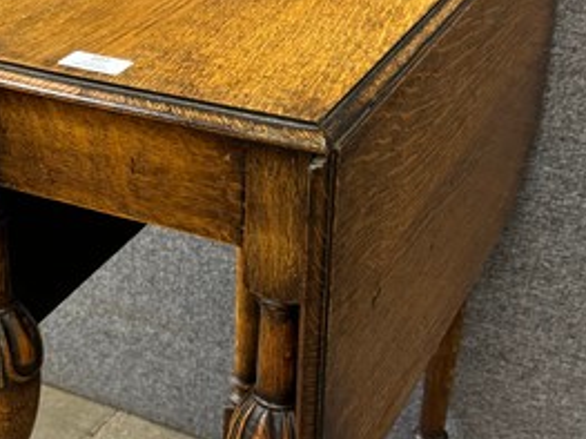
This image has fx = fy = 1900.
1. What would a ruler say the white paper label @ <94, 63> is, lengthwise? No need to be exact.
close to 5 cm
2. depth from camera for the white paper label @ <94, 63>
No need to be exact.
Close to 136 cm.
